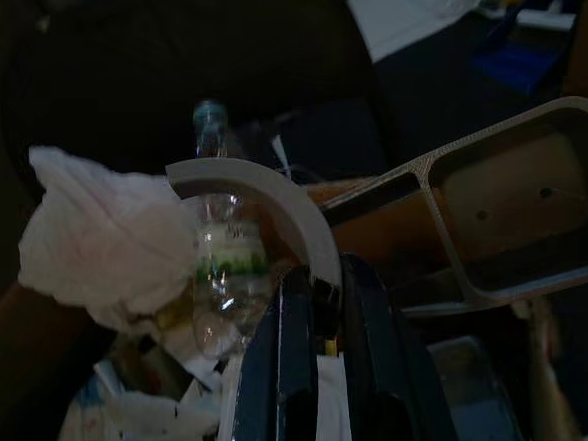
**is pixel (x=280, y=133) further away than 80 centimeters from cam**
nope

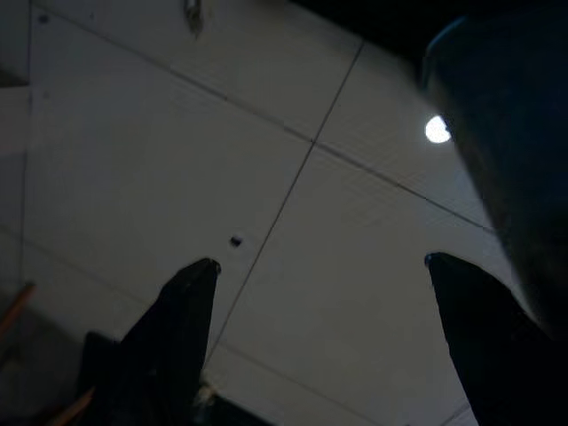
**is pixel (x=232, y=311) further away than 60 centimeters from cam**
yep

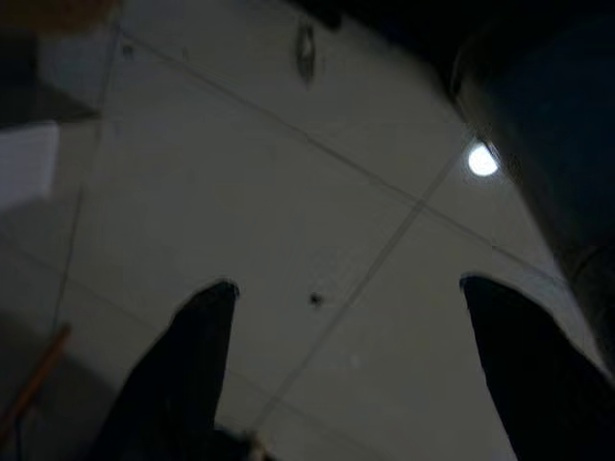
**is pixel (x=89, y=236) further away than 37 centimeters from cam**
yep

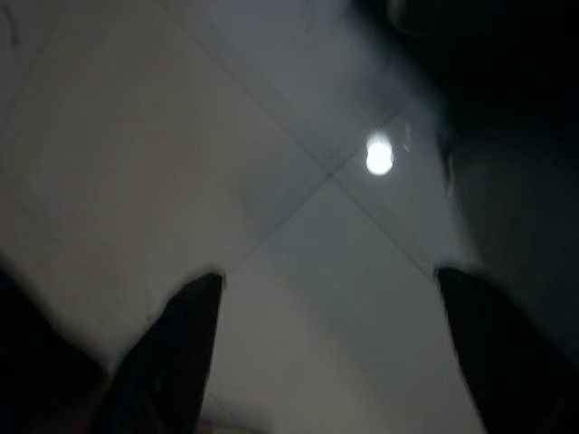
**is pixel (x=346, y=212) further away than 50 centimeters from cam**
yep

